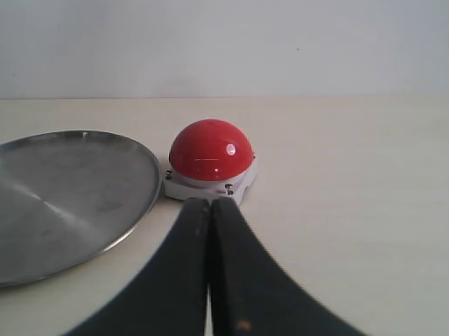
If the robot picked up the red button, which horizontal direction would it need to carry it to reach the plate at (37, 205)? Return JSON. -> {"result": "left"}
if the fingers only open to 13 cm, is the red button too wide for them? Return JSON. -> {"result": false}
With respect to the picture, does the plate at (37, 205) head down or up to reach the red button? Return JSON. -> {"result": "up"}
